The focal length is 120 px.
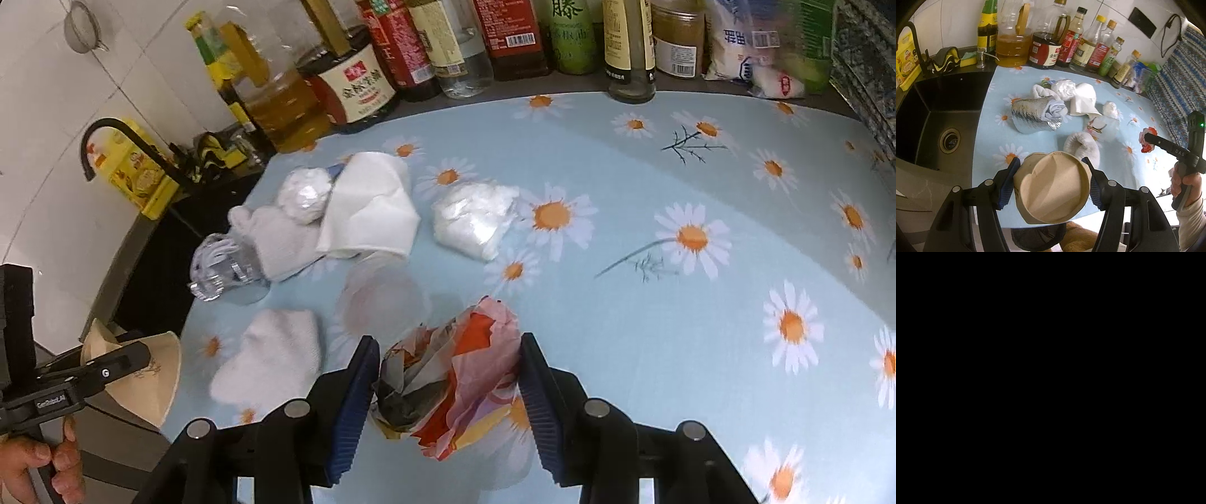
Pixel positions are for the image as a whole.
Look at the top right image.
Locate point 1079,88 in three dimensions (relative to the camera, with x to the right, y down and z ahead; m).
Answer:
(0.069, -0.101, 0.279)

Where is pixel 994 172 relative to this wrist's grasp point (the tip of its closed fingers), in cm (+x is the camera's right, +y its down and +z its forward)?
(-9.7, 3.9, 4.9)

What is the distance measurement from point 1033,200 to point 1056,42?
0.380 metres

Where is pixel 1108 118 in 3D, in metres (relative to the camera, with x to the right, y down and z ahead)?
(0.132, -0.026, 0.254)

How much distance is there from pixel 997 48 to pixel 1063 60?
0.232 m

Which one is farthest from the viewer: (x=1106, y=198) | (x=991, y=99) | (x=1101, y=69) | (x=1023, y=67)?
(x=1101, y=69)

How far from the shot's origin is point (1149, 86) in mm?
561

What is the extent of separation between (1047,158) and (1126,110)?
430mm

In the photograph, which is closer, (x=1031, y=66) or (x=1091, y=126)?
(x=1091, y=126)

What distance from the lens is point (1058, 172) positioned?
0.079 metres

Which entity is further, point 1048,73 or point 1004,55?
point 1048,73

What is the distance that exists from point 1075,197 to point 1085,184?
13 millimetres

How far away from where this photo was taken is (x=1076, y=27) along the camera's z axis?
27.3 cm

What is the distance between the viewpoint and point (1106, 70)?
443 millimetres

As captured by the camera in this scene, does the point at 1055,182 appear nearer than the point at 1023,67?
Yes

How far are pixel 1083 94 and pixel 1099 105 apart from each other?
9.9 centimetres

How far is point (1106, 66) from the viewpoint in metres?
0.426

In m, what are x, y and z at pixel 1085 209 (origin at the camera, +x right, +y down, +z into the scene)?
(0.064, 0.151, 0.184)

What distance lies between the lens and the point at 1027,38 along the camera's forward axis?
0.909ft

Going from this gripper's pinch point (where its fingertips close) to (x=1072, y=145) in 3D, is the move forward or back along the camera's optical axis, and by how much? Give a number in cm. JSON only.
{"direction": "forward", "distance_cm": 8.6}

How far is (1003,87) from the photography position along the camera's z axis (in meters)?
0.282

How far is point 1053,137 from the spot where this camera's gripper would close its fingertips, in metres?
0.117

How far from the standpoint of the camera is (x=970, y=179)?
311 mm

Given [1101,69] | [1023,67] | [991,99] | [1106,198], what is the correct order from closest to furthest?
[1106,198], [991,99], [1023,67], [1101,69]

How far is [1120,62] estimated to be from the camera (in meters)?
0.412

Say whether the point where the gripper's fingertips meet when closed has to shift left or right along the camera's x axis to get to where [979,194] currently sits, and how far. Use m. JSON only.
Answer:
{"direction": "left", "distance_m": 0.046}

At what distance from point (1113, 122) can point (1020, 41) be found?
0.333 m
